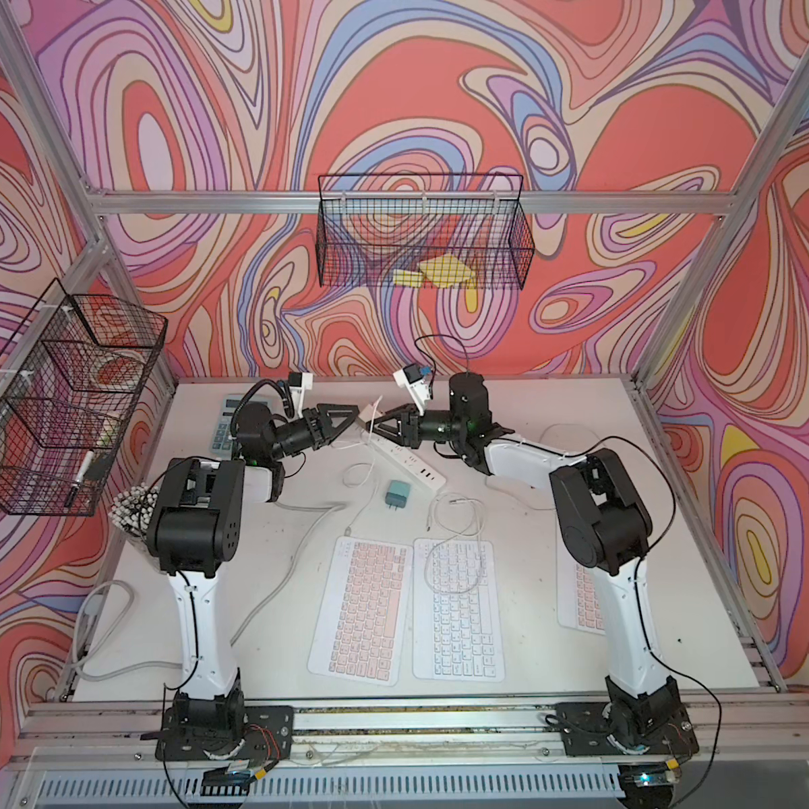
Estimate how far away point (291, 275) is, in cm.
105.3
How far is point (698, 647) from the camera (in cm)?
83.5
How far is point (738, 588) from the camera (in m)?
0.941
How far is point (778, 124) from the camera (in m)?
0.810
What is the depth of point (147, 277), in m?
1.038
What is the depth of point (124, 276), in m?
1.016
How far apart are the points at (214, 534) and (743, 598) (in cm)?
96.7
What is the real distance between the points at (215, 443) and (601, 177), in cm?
93.6
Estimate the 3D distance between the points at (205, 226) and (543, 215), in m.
0.662
